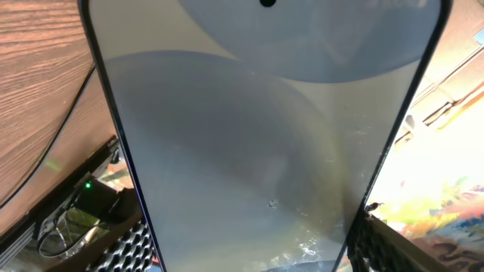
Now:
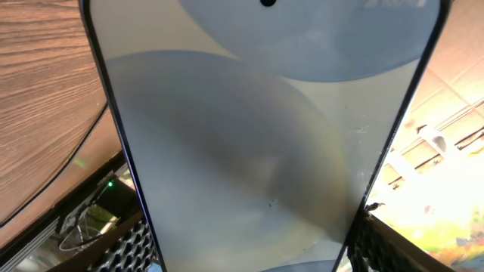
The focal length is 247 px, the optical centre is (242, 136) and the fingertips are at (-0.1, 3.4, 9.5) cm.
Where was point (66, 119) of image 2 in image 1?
[30, 120]
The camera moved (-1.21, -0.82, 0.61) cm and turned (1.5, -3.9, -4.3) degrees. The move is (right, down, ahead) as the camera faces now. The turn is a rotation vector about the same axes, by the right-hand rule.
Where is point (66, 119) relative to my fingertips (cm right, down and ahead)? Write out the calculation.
Match in image 1: (30, 120)
Lens distortion: small
Without the rotation = (30, 120) rotated by (-1.5, 3.9, 4.3) degrees = (59, 113)
Disparity in x = 59 − 66 = -7 px, too small to triangulate
Depth ≈ 27.0 cm
Right of the camera ≈ -19.5 cm
Down from the camera ≈ -1.8 cm
Offset = (right, down, depth) − fingertips = (-19.5, -1.8, 27.0) − (-0.1, 3.4, 9.5) = (-19.4, -5.2, 17.5) cm
Between the fingers? no
